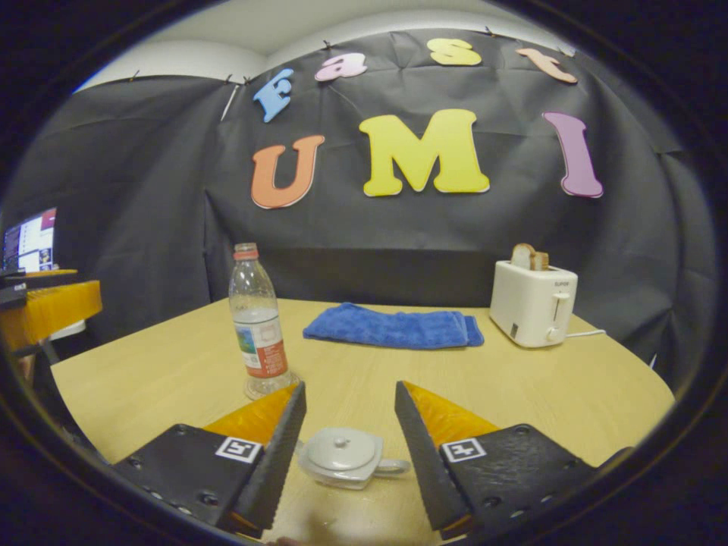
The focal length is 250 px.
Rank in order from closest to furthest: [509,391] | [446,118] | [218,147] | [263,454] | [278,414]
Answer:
1. [263,454]
2. [278,414]
3. [509,391]
4. [446,118]
5. [218,147]

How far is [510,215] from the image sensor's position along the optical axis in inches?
23.29

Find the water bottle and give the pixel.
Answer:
(258,331)

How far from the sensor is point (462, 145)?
610 mm

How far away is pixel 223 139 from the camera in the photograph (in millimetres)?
937

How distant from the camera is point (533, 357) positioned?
36.9 centimetres

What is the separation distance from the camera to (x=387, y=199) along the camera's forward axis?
73.4cm

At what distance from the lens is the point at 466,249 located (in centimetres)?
66.1

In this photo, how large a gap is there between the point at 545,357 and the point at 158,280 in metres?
1.297

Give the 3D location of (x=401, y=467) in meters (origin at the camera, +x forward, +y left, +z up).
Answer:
(0.138, -0.035, -0.173)

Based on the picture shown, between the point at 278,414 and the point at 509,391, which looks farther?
the point at 509,391

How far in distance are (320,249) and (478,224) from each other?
51.2 cm

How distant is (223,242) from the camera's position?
104.5 centimetres

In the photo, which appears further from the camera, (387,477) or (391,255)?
(391,255)

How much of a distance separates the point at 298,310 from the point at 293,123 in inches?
33.67

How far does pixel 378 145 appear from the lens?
2.349 feet

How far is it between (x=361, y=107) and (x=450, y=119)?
1.066 feet

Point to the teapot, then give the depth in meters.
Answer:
[345, 456], 0.131 meters

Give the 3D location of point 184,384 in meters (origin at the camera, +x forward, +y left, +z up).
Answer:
(0.283, 0.288, -0.197)
